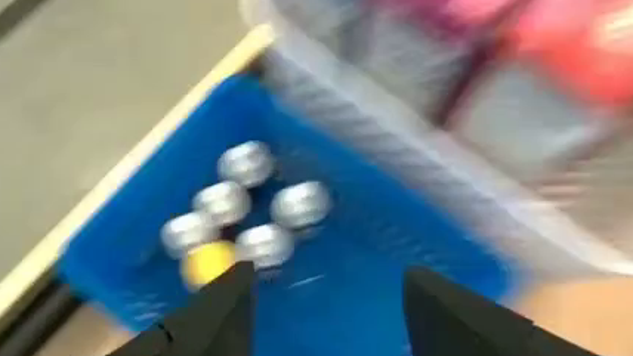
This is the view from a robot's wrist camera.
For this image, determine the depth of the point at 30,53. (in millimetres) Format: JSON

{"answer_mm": 1268}

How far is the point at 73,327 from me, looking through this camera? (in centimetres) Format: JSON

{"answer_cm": 22.6}

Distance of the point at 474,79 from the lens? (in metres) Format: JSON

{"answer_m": 0.165}

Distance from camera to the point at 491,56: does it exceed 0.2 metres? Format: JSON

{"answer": false}

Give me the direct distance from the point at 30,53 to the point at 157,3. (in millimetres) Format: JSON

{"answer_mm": 372}

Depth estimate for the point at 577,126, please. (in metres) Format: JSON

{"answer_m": 0.150}

